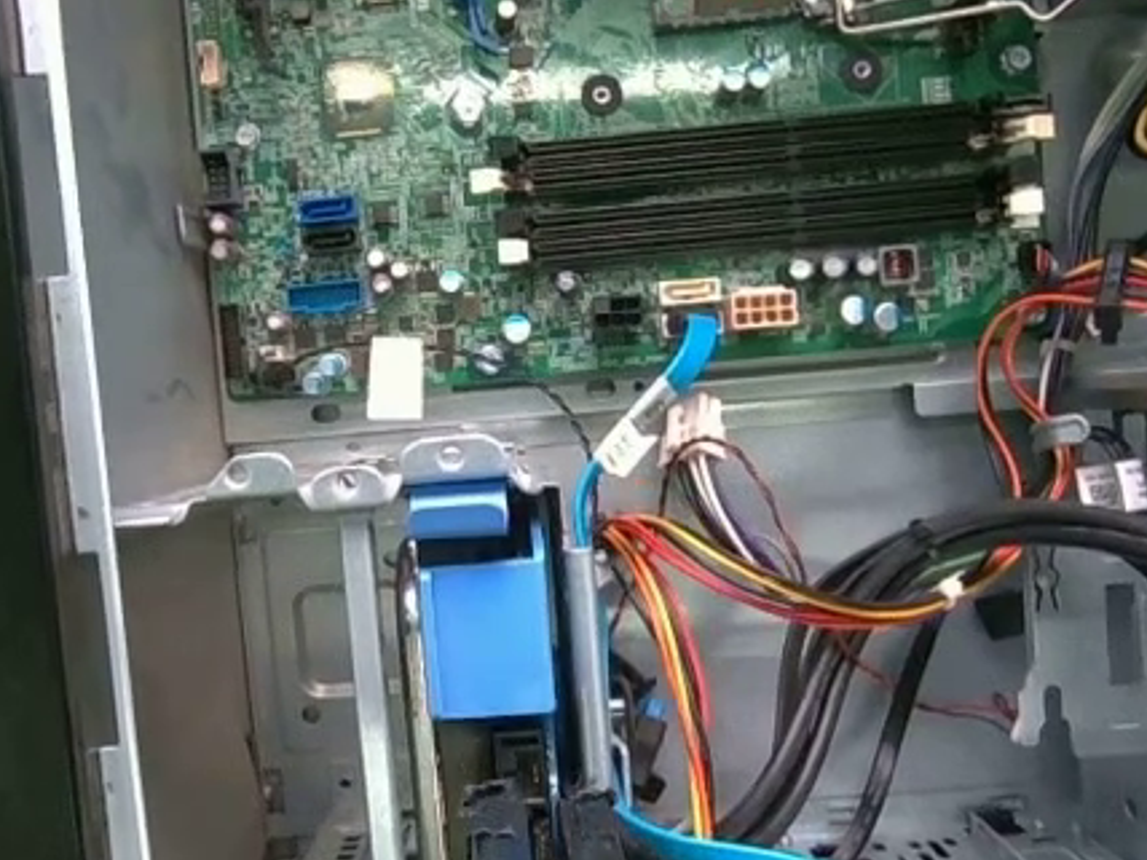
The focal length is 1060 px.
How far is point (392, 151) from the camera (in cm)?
31.6
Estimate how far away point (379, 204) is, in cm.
31.6
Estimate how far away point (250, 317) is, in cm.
32.1
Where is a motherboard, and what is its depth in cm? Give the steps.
Position in the image: (537, 100)
Edge pixels: (196, 100), (1036, 54)
Apparent size = √((1036 − 196)² + (100 − 54)²) = 841 px
True size ≈ 24.6 cm
Distance from the camera = focal length × true size ÷ apparent size = 1060 × 24.6 ÷ 841 = 31.0 cm
